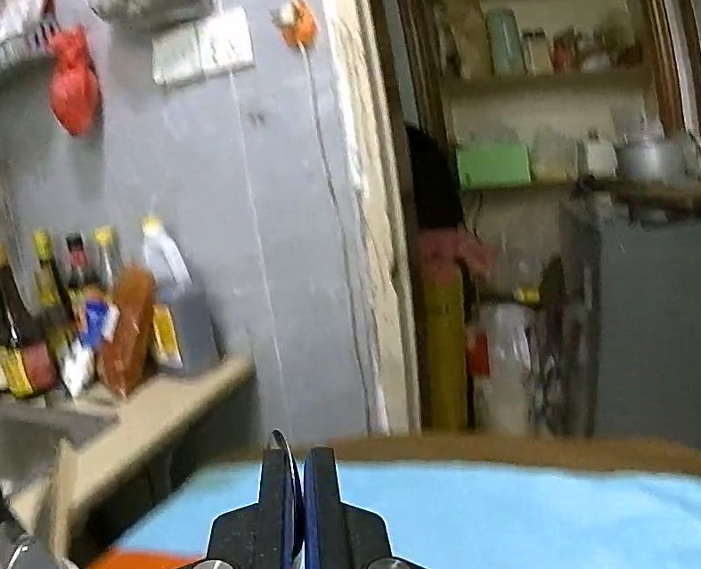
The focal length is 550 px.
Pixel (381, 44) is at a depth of 0.776 meters.
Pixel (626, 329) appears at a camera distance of 1.027 meters.
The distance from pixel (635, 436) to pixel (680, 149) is 0.730 meters.
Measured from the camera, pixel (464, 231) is 1.859 meters away.
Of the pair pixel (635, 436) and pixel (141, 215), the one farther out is pixel (635, 436).
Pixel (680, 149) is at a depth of 1.210 meters.
